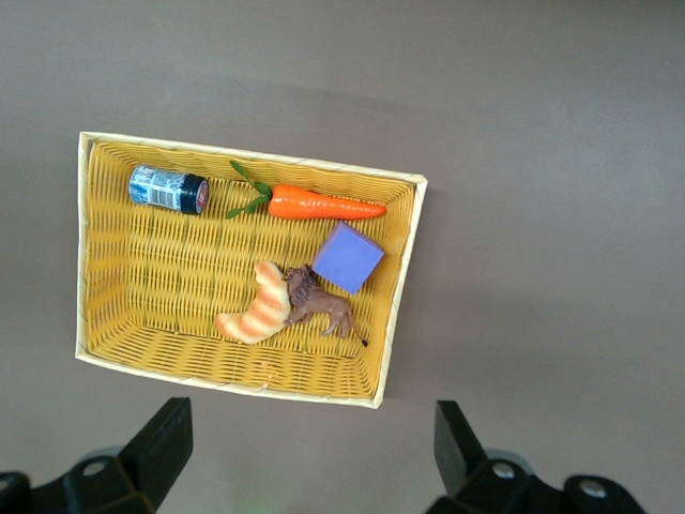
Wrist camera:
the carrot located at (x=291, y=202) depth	0.500 meters
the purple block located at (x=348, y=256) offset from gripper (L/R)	right: 0.018 meters
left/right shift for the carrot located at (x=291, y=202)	left: 0.050 meters
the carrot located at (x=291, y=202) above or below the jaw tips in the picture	above
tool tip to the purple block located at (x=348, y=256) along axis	0.327 meters
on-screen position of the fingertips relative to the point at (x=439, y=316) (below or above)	below
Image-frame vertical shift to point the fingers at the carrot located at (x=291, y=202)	up
